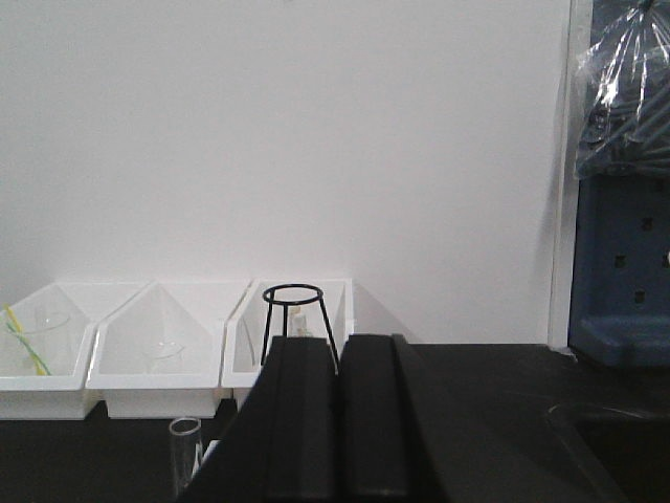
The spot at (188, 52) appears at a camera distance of 75.2 cm.
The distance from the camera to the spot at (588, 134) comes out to 69.9 cm.
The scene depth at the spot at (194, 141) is 77.8 cm.
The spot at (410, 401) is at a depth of 8.8 cm.
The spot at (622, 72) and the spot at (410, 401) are 75.4 cm apart.
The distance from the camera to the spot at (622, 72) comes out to 69.8 cm.
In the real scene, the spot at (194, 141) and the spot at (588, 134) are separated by 55.6 cm, point to point.
